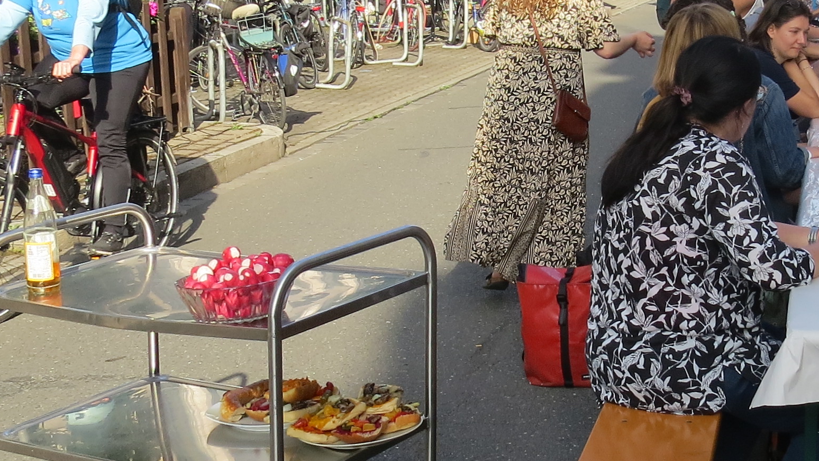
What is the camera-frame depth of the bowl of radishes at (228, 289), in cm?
353.5
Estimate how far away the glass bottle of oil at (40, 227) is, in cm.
372.7
